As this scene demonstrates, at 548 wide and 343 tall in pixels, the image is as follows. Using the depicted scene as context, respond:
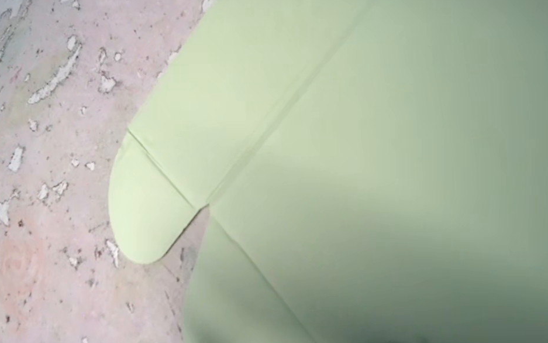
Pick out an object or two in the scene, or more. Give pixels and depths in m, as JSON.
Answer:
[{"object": "sheet", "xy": [479, 26], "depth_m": 0.106}]

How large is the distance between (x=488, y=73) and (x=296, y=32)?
51mm

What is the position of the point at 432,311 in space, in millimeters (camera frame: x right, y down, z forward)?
(35, 30, 103)

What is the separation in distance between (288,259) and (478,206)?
48 mm

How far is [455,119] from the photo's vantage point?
0.11 m

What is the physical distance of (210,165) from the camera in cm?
13.0

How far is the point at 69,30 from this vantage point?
168 millimetres

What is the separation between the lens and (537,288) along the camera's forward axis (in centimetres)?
9.7

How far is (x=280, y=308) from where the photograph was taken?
116mm

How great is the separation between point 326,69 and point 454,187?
44mm

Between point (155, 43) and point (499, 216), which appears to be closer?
point (499, 216)

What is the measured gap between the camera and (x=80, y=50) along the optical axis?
163 mm

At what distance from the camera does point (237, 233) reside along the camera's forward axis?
12.3 centimetres

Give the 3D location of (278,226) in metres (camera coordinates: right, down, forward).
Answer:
(0.000, 0.015, 0.119)

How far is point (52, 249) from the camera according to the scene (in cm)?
15.4

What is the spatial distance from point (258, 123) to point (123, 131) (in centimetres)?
5.8

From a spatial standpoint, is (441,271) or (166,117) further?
(166,117)

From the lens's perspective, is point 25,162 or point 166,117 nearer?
point 166,117
